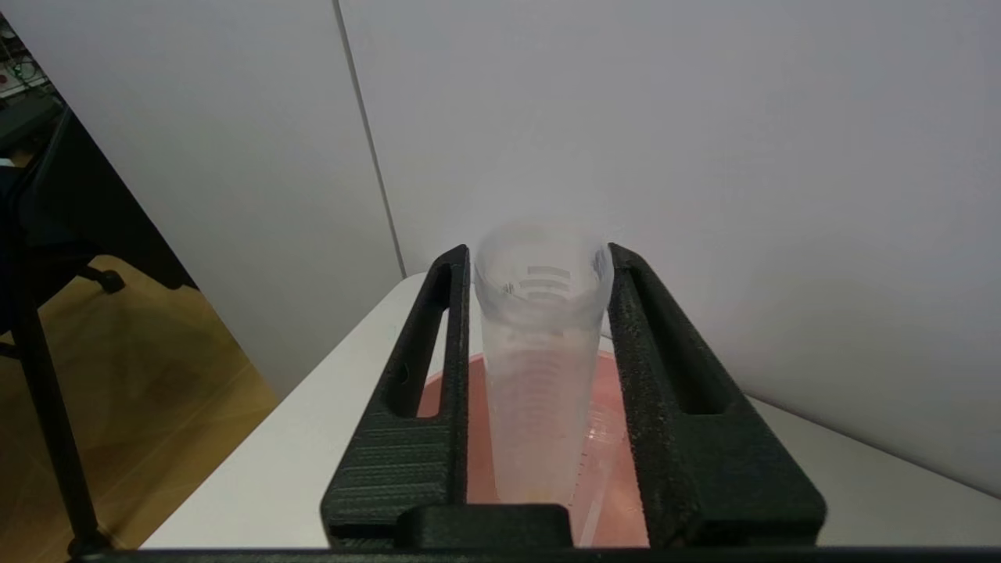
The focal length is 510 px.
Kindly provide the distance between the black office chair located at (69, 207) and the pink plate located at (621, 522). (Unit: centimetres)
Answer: 90.2 centimetres
